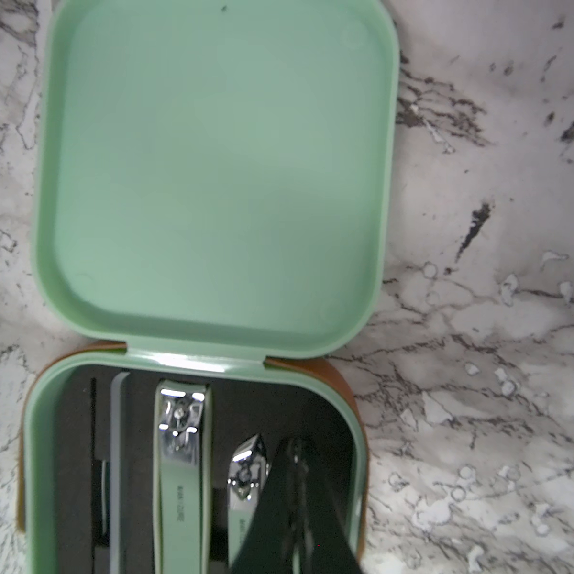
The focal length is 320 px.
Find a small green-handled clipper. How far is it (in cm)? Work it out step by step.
Position in the image: (183, 401)
Endpoints: (154, 477), (209, 477)
Apparent size = 209 - 154 = 55 px
Actual size ≈ 1.8 cm
Distance from the camera = focal length · actual size / apparent size = 320 · 1.8 / 55 = 10.5 cm
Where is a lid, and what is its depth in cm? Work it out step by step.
Position in the image: (215, 156)
Endpoints: (39, 161), (389, 183)
Apparent size = √((389 - 39)² + (183 - 161)²) = 351 px
Actual size ≈ 10.3 cm
Distance from the camera = focal length · actual size / apparent size = 320 · 10.3 / 351 = 9.4 cm
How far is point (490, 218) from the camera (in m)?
0.106
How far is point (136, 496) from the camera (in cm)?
10.7
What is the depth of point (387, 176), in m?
0.098
